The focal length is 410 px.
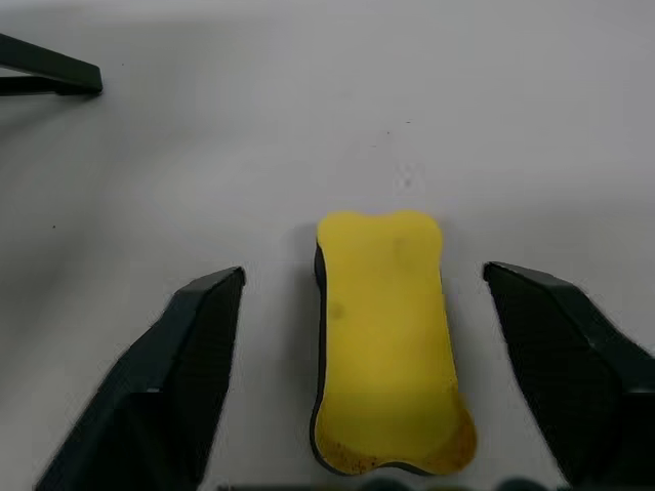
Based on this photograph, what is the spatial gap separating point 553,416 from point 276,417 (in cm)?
6.7

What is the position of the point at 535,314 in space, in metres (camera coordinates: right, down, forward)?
(0.042, 0.014, 0.082)

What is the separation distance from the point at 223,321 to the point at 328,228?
0.043 meters

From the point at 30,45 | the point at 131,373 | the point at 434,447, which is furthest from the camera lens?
the point at 30,45

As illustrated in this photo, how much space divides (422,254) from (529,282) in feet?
0.114

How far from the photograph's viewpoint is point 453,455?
3.41 inches

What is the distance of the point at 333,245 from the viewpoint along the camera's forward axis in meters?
0.116

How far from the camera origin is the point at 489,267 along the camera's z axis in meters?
0.110

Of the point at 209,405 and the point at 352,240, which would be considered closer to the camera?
the point at 209,405

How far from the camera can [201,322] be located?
73 millimetres

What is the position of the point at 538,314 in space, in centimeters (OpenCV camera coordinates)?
(4.2, 1.4, 8.1)

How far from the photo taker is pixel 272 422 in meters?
0.108

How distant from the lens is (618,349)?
6.3 cm

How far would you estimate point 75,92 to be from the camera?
0.176m

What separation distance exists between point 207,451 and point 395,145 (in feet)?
0.429

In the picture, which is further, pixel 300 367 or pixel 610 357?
pixel 300 367

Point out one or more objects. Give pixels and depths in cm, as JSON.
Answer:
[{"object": "yellow eraser", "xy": [383, 348], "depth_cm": 10.1}]

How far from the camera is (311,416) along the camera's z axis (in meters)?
0.112
